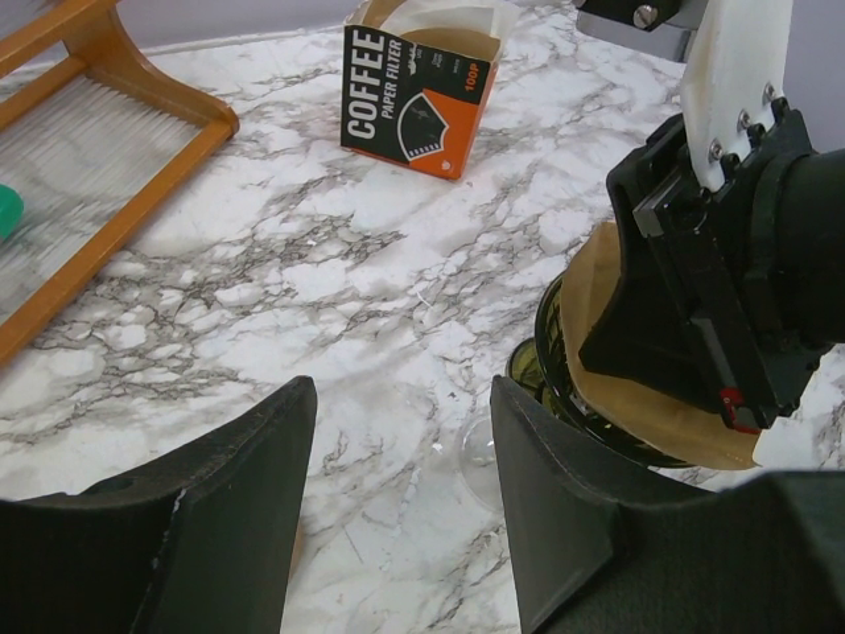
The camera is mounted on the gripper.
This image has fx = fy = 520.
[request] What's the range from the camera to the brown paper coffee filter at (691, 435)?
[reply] Approx. 0.191 m
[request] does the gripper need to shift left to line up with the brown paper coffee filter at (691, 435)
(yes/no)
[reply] No
